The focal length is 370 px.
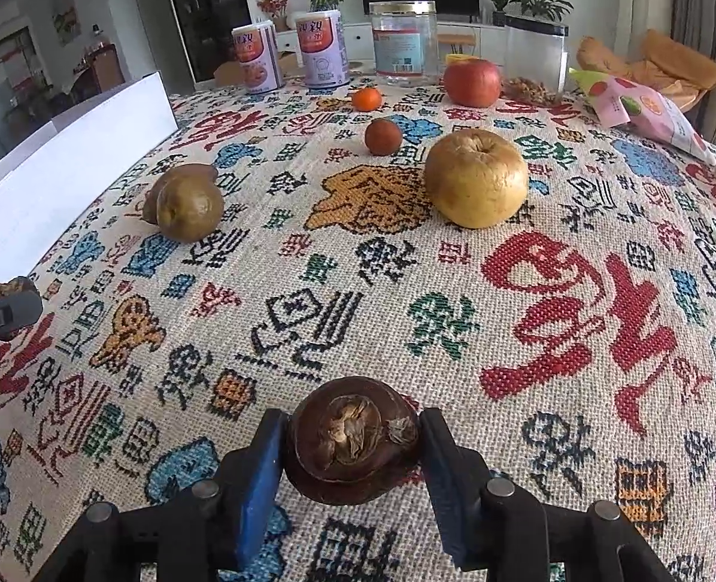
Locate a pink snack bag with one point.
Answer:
[645,110]

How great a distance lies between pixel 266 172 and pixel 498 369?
253 mm

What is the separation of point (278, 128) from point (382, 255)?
25.9cm

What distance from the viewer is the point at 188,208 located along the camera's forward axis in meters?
0.221

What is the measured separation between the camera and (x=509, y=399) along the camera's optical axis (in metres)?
0.144

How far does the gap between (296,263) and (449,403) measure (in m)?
0.121

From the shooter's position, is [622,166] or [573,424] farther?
[622,166]

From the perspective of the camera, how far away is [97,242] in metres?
0.278

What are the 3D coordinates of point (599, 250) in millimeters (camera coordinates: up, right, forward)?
(29, 156, 201)

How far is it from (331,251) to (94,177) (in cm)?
34.1

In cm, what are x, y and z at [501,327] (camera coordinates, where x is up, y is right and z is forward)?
(-1.7, 7.0, 17.1)

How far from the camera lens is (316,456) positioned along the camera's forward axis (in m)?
0.095

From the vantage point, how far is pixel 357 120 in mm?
371

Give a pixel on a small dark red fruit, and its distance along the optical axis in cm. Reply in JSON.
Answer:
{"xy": [382, 137], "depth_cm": 28.7}

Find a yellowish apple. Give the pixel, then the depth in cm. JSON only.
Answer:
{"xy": [477, 176], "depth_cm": 18.8}

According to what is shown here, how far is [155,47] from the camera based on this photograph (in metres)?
3.155

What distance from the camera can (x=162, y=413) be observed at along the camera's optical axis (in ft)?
0.509

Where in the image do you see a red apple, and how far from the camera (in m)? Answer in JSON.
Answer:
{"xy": [472, 82], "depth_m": 0.353}

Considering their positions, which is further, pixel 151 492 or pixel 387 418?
pixel 151 492

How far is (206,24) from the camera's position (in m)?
2.516

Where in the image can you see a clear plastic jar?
(403,44)

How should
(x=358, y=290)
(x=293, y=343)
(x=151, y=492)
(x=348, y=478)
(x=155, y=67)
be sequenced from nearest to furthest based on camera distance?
1. (x=348, y=478)
2. (x=151, y=492)
3. (x=293, y=343)
4. (x=358, y=290)
5. (x=155, y=67)
